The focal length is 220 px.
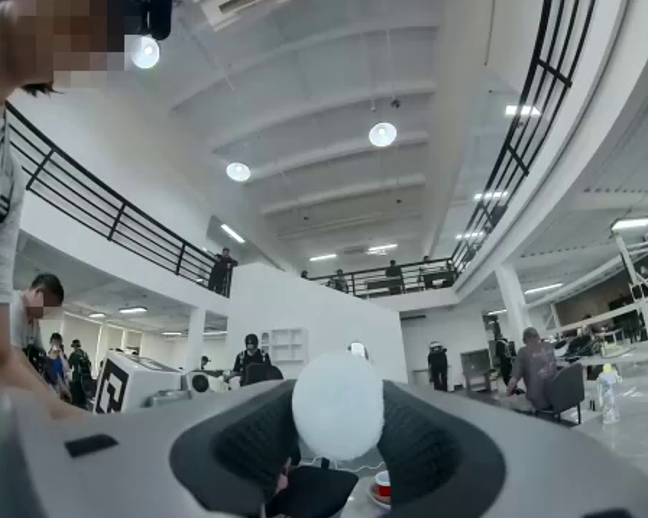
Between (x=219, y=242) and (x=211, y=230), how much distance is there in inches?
24.57

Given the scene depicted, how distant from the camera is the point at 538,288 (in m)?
4.085

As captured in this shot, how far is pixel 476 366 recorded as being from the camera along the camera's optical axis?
499.3 centimetres

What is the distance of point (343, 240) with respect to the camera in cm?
886.3

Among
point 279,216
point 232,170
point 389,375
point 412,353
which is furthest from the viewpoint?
point 279,216

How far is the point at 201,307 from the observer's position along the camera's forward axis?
430.8 cm

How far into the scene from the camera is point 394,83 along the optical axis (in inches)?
152.93

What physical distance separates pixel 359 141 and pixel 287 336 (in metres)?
4.998

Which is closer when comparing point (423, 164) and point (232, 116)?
point (232, 116)

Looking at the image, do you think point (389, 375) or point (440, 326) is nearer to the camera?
point (389, 375)

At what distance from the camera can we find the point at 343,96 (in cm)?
419.7

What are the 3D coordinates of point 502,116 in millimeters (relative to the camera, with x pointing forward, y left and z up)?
(3958, -4411, 3721)

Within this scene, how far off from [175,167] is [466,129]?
6.244m

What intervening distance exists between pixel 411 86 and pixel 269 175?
168.08 inches

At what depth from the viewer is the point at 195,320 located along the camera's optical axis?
4.137 m

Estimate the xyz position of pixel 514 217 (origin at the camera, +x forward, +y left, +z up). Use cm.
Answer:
(223.6, -246.2, 58.2)

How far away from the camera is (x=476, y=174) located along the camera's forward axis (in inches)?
222.50

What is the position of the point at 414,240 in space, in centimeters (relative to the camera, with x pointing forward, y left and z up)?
(893.3, -390.1, 82.1)

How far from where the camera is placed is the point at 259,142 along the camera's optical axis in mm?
5159

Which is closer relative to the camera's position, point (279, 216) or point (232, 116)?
point (232, 116)

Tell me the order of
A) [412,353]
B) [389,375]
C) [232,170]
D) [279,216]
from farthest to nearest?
1. [279,216]
2. [412,353]
3. [232,170]
4. [389,375]

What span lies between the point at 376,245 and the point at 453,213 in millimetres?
3388

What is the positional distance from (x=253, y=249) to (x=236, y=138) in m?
3.746
